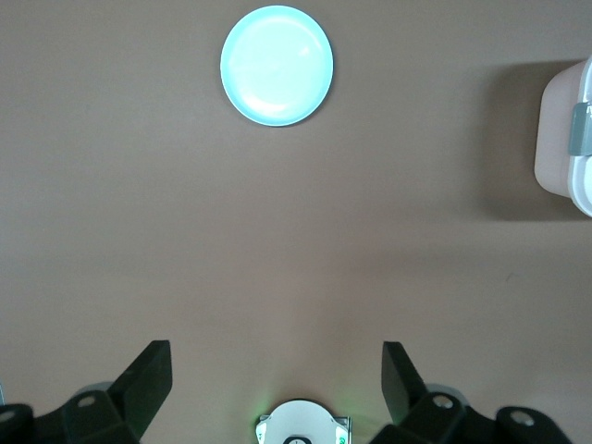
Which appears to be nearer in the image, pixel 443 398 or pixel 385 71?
pixel 443 398

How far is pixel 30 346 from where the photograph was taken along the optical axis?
74.6cm

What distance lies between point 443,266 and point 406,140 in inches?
9.34

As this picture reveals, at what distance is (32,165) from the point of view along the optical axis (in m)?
0.665

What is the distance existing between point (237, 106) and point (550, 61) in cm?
50.9

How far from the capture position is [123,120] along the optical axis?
2.087ft

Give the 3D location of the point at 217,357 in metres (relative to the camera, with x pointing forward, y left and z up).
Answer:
(0.720, 0.163, -0.265)

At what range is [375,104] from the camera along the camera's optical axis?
0.600 m

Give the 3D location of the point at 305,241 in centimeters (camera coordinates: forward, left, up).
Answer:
(65.7, -1.2, -2.9)

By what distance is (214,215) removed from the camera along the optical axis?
659mm

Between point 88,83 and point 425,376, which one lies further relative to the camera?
point 425,376

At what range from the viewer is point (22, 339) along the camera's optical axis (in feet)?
2.441

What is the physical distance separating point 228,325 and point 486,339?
1.613ft

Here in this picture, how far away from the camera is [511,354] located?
2.207 ft

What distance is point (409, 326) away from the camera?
2.221 ft

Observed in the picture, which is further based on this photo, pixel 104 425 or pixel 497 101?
pixel 497 101

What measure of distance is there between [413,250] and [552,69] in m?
0.363

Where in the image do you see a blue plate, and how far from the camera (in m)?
(276, 65), 0.594 m
